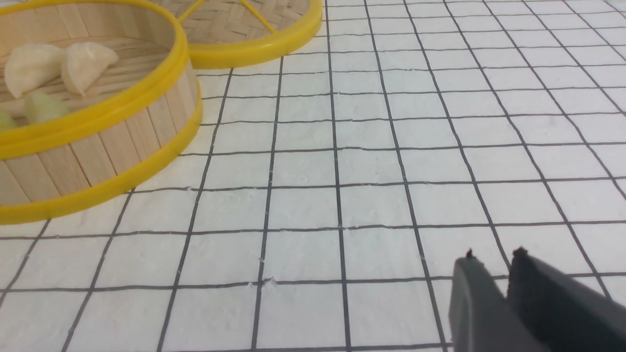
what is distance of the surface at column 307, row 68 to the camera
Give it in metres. About 0.434 metres
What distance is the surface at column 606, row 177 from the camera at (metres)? About 0.310 metres
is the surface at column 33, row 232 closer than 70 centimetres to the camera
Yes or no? Yes
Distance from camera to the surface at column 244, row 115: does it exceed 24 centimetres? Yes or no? Yes
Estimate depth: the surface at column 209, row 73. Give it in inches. About 17.0 inches
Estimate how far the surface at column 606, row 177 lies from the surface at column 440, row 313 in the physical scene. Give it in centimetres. About 17.0 centimetres
